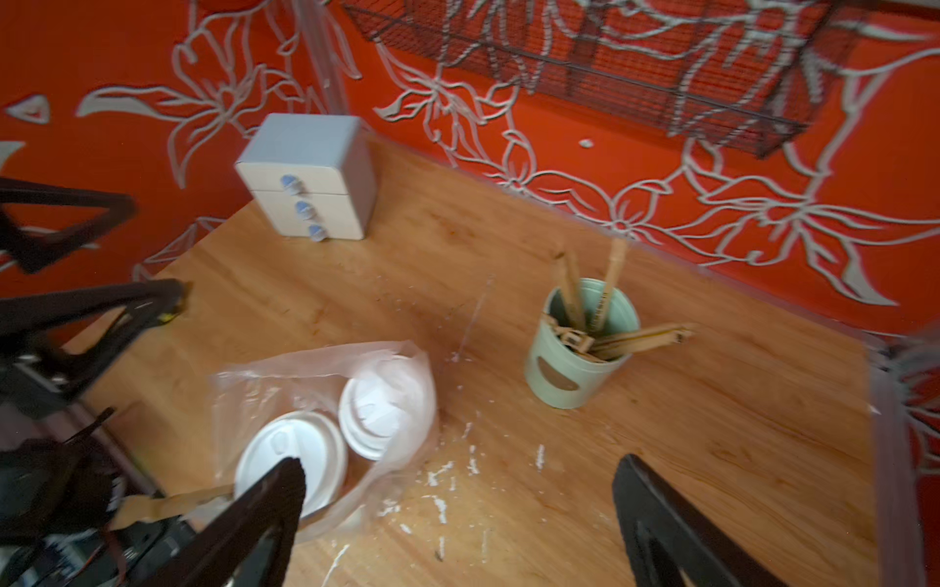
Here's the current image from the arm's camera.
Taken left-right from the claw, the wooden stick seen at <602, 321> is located 17.7 centimeters to the right.
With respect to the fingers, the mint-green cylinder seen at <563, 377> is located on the right.
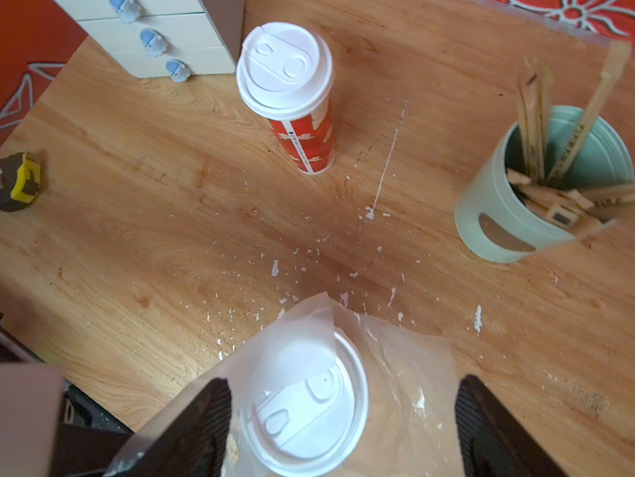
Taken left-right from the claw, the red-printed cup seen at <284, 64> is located 5.6 centimeters to the left.
